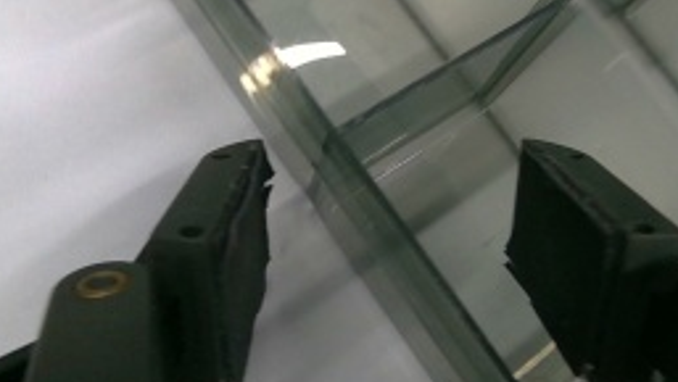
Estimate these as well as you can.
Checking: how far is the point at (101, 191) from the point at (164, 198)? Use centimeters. 1.2 cm.
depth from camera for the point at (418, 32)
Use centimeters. 13.4 cm.
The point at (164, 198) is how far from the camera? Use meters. 0.115 m.
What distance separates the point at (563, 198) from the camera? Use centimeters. 7.7 cm.
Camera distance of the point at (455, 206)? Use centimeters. 12.2 cm.
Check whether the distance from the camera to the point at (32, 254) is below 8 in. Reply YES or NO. YES.
